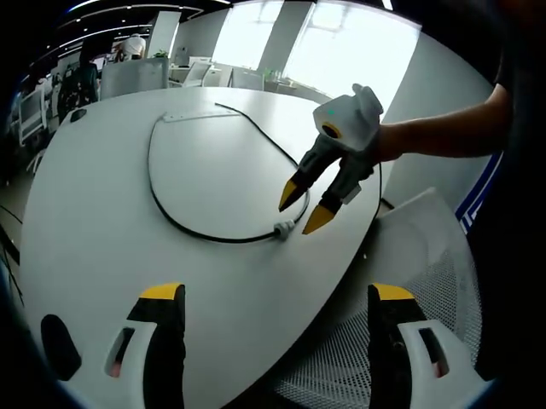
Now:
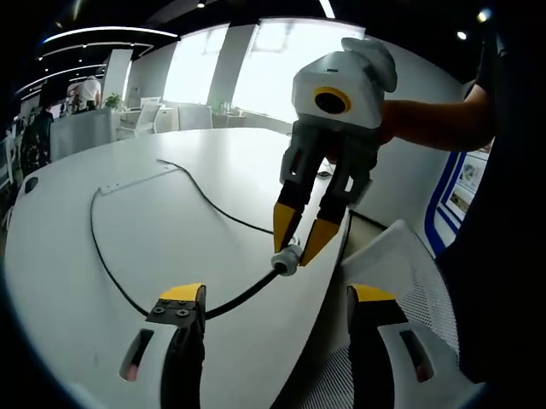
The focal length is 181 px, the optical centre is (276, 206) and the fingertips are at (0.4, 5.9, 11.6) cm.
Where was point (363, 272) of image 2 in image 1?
[396, 227]
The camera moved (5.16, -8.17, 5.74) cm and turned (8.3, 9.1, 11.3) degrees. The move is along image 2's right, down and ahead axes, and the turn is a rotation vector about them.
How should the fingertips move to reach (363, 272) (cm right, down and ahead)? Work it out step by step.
Match in image 1: (396, 227)
Lens distortion: too large to triangulate
Depth by eye ≈ 30.6 cm
Right of the camera ≈ 16.9 cm
Down from the camera ≈ 12.8 cm
From the fingertips = (right, down, depth) − fingertips = (16.9, 12.8, 30.6) − (0.4, 5.9, 11.6) = (16.5, 6.9, 19.0) cm
Between the fingers? no
